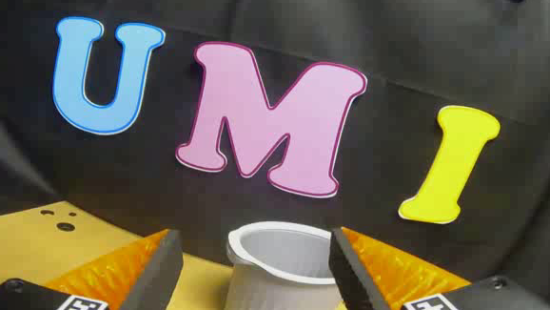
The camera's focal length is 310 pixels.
[request] How much deeper does the spot at pixel <412, 242> sit in the image than the bin at <279, 299>?
[reply] 29.5 cm
[request] How much deeper does the spot at pixel <84, 82> sit in the image than the spot at pixel <55, 263>?
[reply] 16.0 cm
[request] How much deeper does the spot at pixel <452, 174> sit in the image than the spot at pixel <134, 250>?
[reply] 50.9 cm
[request] Give the 3D distance separating the spot at pixel <412, 242> and the bin at <279, 299>.
[reply] 45.1 cm
